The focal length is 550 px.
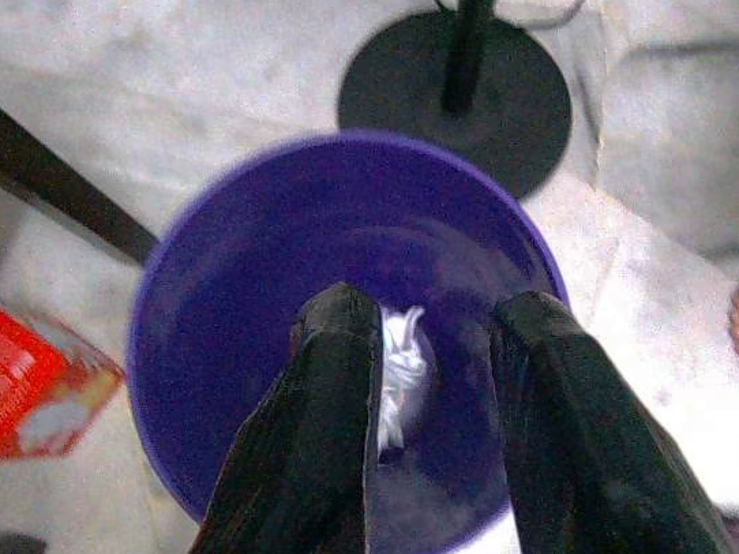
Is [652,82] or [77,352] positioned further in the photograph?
[652,82]

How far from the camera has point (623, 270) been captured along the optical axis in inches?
25.75

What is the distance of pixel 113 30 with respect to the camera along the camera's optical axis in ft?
2.444

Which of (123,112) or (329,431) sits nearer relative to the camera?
(329,431)

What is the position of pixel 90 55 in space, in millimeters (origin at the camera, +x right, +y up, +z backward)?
(-362, 288, -737)

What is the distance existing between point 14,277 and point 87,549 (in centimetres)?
31.7

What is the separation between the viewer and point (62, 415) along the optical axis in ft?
1.811

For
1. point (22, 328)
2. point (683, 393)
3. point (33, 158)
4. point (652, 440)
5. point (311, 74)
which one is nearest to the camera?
point (652, 440)

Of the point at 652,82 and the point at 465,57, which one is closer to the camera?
the point at 465,57

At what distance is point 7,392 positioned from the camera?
1.665 feet

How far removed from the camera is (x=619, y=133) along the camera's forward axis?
69.8 centimetres

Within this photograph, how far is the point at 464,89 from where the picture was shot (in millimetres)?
630

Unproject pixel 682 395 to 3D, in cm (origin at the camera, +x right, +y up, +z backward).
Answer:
(35.7, -13.5, -61.9)

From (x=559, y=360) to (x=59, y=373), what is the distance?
54.4 cm

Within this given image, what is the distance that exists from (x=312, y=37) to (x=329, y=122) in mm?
124

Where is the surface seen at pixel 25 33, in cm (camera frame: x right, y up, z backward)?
(-45.0, 31.9, -74.7)

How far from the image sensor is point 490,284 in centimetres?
42.7

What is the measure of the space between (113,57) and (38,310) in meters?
0.337

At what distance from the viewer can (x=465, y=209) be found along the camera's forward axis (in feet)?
1.276

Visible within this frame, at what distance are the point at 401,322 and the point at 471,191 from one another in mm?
241

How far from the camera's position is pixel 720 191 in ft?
2.220

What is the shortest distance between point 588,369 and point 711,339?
2.229 feet

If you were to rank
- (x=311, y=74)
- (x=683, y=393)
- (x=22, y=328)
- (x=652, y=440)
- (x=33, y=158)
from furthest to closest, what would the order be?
(x=311, y=74) > (x=683, y=393) > (x=22, y=328) > (x=33, y=158) > (x=652, y=440)
